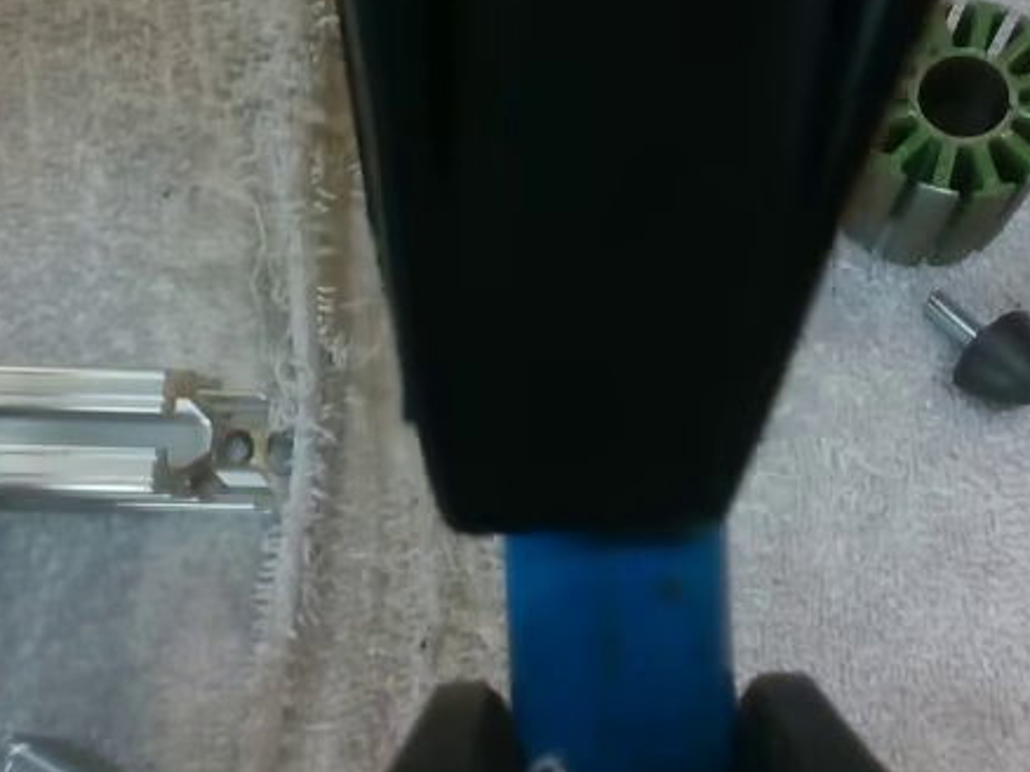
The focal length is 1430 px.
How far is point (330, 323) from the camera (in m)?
0.30
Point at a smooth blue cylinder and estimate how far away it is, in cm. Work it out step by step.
Position in the image: (621, 679)
Edge pixels: (513, 716), (733, 706)
Size in the image = √((733 - 513)² + (716 - 706)²) = 220 px
Physical size ≈ 1.5 cm
Distance = focal length × physical size / size in the image = 1430 × 1.5 / 220 = 9.8 cm
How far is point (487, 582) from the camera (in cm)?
28.8
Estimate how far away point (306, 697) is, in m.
0.28
